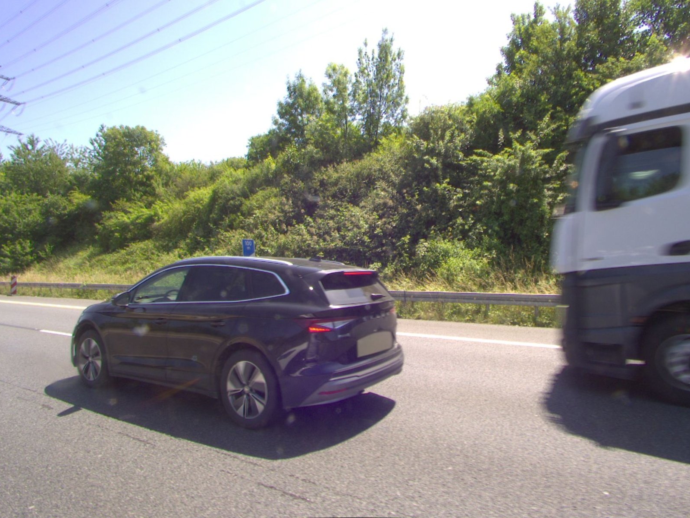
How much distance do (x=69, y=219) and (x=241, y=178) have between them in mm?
20642

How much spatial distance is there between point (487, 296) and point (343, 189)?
37.2 ft

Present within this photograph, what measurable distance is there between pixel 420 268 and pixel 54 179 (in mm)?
45134

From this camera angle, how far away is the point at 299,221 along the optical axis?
879 inches

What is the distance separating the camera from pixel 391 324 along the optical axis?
4212 mm

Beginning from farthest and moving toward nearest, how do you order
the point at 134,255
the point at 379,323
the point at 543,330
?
the point at 134,255 → the point at 543,330 → the point at 379,323

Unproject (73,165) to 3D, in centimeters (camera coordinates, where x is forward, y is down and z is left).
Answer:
(4784, -997, 3009)

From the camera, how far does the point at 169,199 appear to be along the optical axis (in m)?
33.7

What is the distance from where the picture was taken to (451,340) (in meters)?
8.75

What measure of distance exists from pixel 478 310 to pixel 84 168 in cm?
4456

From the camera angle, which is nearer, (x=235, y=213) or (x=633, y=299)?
(x=633, y=299)

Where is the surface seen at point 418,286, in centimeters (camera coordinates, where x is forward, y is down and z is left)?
(1390, 88, -245)

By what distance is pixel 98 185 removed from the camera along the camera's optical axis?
37.2m

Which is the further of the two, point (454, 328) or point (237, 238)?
point (237, 238)

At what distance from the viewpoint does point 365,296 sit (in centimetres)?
401

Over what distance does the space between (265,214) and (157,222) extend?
12130 millimetres

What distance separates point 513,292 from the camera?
11938mm

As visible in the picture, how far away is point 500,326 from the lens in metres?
11.0

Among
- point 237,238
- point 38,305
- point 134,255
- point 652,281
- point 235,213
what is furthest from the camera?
point 134,255

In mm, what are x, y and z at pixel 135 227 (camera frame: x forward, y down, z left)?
(31734, -2232, 15534)

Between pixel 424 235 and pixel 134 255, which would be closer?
pixel 424 235

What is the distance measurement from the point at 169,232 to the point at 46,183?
2365 centimetres

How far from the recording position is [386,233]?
57.7 ft
